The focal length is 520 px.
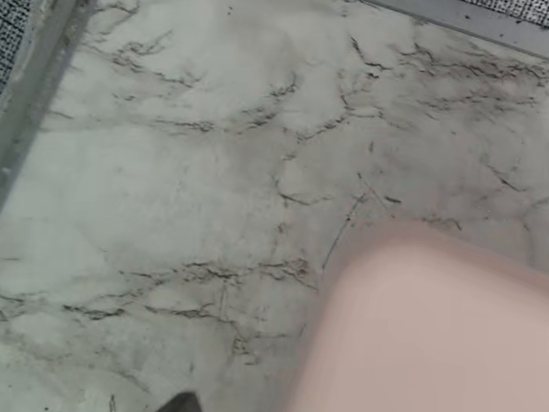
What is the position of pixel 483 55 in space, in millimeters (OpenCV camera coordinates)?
(129, -87, 301)

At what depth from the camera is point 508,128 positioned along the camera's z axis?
29.6 cm

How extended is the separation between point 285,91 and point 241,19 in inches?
1.99

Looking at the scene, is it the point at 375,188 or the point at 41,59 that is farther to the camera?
the point at 41,59

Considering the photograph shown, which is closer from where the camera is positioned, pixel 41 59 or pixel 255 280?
pixel 255 280

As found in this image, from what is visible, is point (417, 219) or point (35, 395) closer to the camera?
point (417, 219)

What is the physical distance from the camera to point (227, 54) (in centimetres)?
33.0

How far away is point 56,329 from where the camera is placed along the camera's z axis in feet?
1.086

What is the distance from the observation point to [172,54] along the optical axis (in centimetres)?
33.6

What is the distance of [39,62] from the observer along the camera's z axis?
381mm

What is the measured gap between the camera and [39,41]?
388mm

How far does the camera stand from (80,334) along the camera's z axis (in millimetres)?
329

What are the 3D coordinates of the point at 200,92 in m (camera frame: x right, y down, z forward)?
(-0.039, -0.063, 0.331)

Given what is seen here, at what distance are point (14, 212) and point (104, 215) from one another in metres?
0.045

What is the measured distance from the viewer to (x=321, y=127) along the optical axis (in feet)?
1.037

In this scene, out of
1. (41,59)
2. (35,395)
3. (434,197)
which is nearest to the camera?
(434,197)

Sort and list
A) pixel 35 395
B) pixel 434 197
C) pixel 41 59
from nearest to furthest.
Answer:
pixel 434 197
pixel 35 395
pixel 41 59

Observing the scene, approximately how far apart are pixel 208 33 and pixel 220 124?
0.175 ft

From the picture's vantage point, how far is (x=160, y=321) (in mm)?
322

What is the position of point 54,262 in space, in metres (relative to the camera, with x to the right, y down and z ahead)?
(-0.106, 0.024, 0.335)

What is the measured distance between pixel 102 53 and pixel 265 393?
0.202 m

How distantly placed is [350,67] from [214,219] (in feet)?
0.368

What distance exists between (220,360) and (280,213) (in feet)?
0.250
